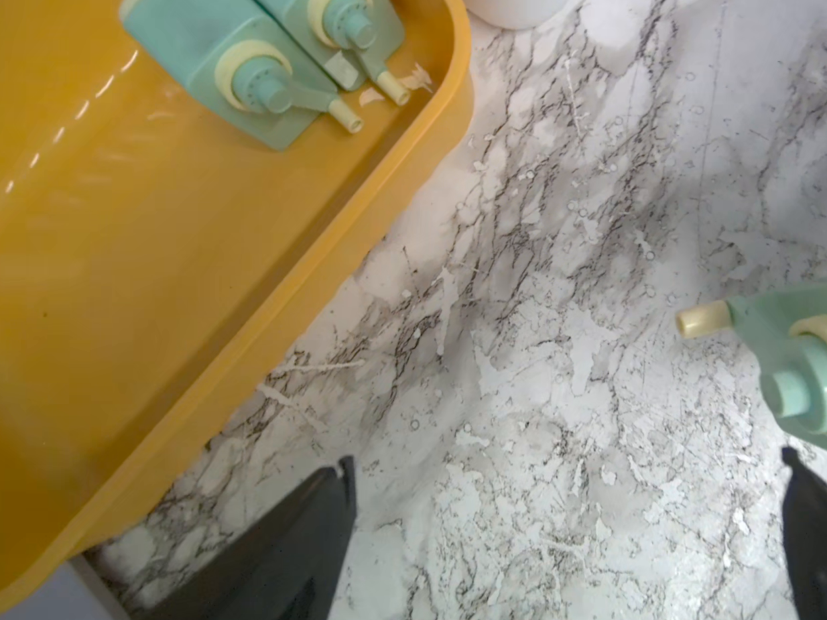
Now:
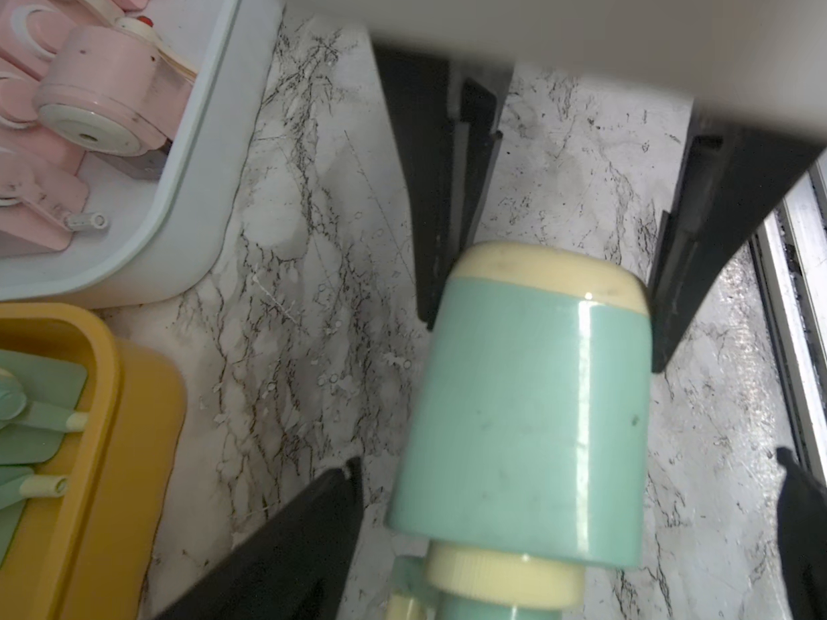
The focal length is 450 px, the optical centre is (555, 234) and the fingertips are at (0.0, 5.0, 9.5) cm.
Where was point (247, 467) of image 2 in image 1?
[479, 225]
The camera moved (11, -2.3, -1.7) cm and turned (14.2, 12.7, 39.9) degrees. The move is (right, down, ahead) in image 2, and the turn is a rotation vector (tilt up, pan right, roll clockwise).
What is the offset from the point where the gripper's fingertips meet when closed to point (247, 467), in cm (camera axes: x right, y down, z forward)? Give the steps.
Match in image 1: (479, 225)
Lens distortion: small
Corrected for the turn = (479, 225) rotated by (-14.2, -12.7, -39.9) degrees = (427, 426)
Shift in x = 427 − 247 = 180 px
Pixels from centre = 427 − 555 = -128 px
Depth = (focal length × move right − pixels from centre × move ahead) / shift = (450 × 11 − (-128) × (-1.7)) / 180 = (4950 − 217.6) / 180 = 4732.4 / 180 = 26.3 cm
Right of the camera ≈ -18.1 cm
Down from the camera ≈ 12.8 cm
From the fingertips = (right, down, depth) − fingertips = (-18.1, 12.8, 26.3) − (0.0, 5.0, 9.5) = (-18.1, 7.8, 16.8) cm
Between the fingers? no
